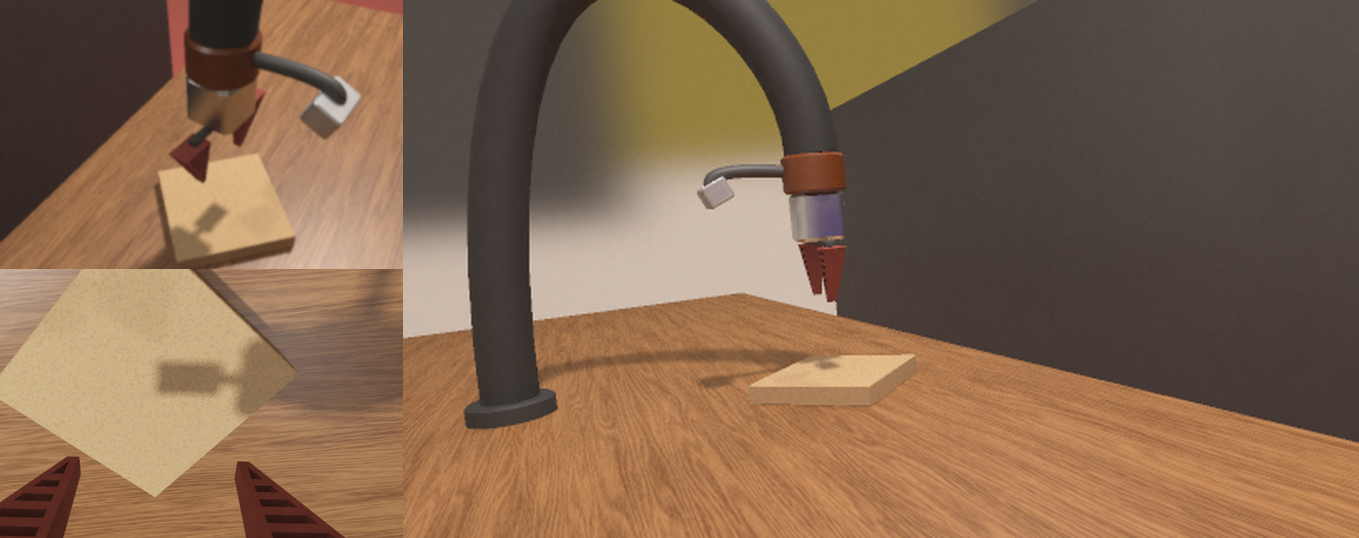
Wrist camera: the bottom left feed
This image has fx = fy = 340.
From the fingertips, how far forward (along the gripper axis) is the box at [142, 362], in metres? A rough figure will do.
0.08
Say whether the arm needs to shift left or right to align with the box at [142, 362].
left
